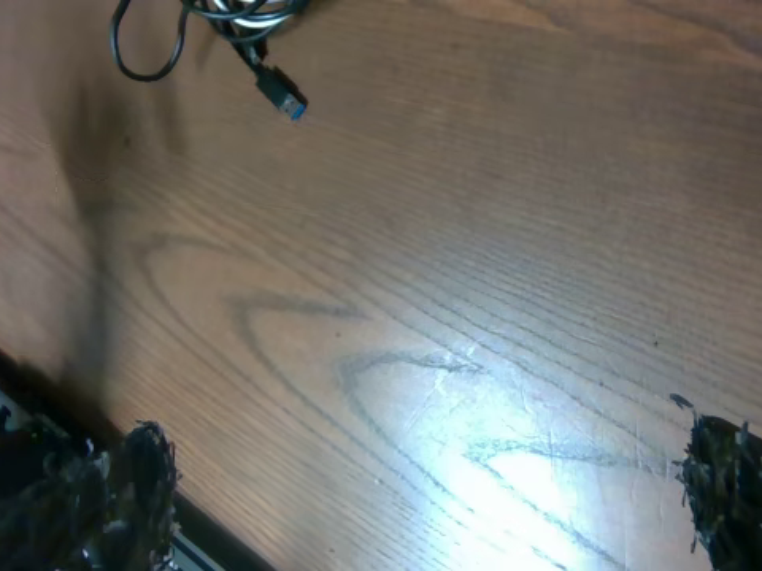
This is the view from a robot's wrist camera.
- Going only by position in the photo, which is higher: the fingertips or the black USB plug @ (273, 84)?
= the black USB plug @ (273, 84)
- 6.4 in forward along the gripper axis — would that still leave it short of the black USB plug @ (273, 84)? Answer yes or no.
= yes
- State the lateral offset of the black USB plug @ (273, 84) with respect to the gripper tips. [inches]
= left: 3.8
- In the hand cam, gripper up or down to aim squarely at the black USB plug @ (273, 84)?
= up
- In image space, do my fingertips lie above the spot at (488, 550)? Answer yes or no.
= yes
